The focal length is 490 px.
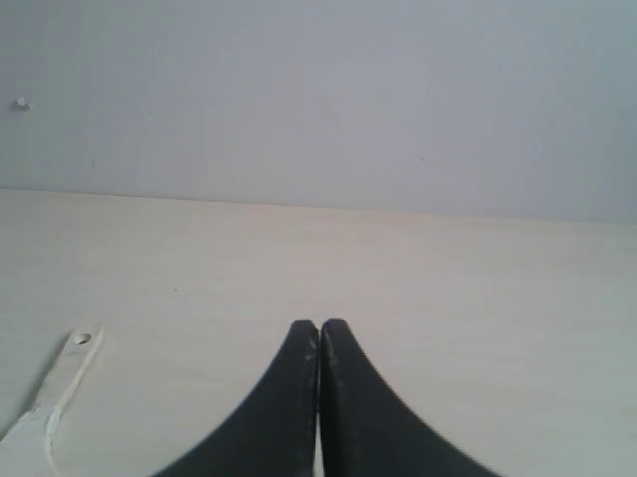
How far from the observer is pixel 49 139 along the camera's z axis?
68.4 cm

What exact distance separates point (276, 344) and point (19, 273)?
29.6cm

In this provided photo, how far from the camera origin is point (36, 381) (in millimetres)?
389

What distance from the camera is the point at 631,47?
580mm

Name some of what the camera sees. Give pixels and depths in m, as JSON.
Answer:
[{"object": "brush handle", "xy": [63, 383], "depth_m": 0.376}]

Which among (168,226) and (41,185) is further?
(41,185)

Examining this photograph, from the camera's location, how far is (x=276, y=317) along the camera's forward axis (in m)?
0.47

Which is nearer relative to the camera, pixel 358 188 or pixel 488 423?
pixel 488 423

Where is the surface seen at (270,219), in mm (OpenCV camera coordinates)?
(-63, -1, 665)

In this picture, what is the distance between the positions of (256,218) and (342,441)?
0.60 metres

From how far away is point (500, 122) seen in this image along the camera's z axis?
0.63 m

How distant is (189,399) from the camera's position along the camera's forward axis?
1.237ft

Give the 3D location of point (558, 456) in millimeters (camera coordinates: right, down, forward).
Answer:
(169, 165, 345)

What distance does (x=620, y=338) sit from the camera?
465 mm

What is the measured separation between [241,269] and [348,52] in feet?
0.96

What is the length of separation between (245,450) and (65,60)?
2.253ft

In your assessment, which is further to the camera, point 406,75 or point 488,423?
point 406,75

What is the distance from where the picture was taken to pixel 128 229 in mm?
622
